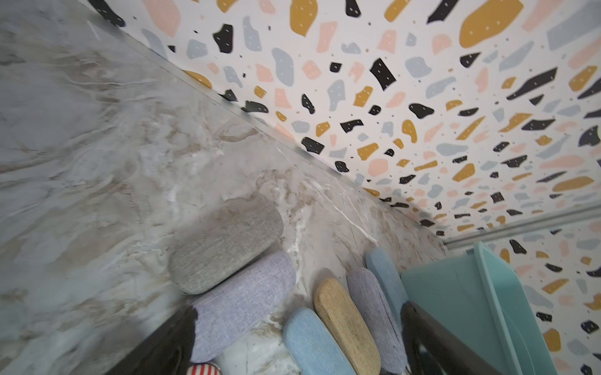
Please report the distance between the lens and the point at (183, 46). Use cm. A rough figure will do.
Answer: 34 cm.
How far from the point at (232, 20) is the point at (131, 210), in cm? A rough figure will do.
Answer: 28 cm.
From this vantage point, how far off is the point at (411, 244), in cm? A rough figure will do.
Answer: 59 cm.
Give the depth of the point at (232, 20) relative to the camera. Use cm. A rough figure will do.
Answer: 30 cm.
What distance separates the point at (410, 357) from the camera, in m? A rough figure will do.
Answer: 0.09 m.
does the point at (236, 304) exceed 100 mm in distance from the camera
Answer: Yes.
